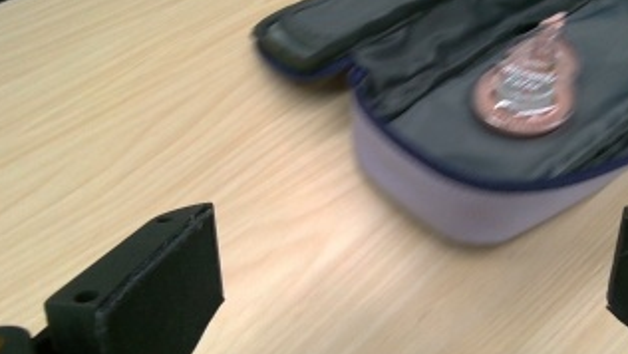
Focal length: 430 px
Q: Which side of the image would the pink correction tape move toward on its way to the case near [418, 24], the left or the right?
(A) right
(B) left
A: (B) left
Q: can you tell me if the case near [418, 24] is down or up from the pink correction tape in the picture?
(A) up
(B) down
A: (A) up
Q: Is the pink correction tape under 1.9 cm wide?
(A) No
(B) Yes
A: (A) No
